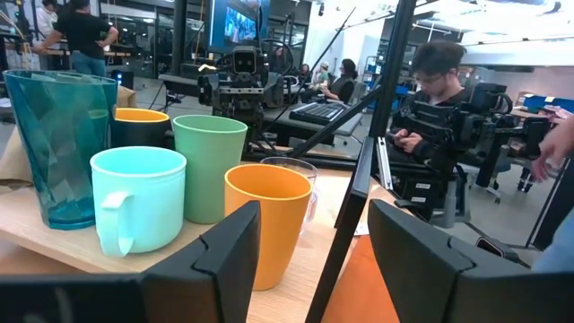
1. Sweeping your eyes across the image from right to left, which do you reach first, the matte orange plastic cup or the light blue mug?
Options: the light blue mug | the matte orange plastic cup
the matte orange plastic cup
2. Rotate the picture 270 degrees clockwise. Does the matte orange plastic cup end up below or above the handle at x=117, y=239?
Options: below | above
above
